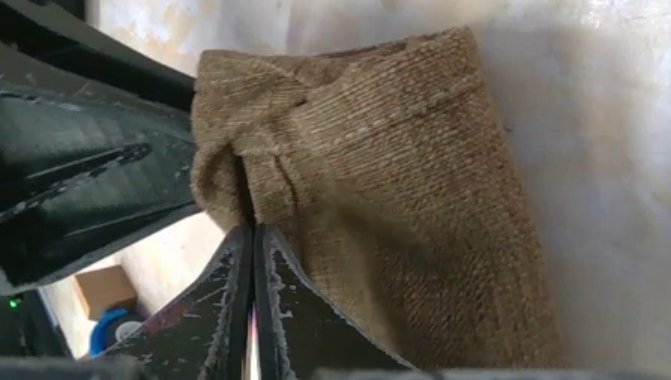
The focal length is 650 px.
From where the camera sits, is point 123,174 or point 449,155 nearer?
point 449,155

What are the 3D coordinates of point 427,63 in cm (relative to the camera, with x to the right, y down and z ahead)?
(1.7, -2.3, 12.1)

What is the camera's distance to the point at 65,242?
17.5cm

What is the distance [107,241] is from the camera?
6.78 inches

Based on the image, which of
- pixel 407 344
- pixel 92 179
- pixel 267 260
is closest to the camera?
pixel 267 260

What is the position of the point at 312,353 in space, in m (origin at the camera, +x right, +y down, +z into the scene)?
(-0.003, 0.019, 0.079)

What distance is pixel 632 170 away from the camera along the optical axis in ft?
0.367

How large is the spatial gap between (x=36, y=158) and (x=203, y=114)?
0.050 m

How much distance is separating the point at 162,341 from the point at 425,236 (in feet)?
0.211

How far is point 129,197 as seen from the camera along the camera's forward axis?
17.2 centimetres

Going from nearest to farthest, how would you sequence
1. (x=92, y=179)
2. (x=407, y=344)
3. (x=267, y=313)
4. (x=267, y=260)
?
(x=267, y=313) → (x=267, y=260) → (x=407, y=344) → (x=92, y=179)

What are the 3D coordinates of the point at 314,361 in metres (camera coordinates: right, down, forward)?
(-0.003, 0.020, 0.077)

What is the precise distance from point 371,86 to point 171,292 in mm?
186

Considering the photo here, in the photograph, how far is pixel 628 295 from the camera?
4.60 inches

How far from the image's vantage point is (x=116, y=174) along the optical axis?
167 mm

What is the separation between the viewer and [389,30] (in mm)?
150

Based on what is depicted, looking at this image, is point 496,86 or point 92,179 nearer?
point 496,86

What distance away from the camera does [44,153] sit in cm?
16.2

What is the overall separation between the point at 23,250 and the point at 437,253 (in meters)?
0.112

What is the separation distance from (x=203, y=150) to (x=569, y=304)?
8.2cm

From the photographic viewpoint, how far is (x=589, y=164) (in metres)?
0.118

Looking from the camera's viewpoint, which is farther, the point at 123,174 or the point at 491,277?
the point at 123,174

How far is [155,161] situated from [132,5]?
0.415 feet
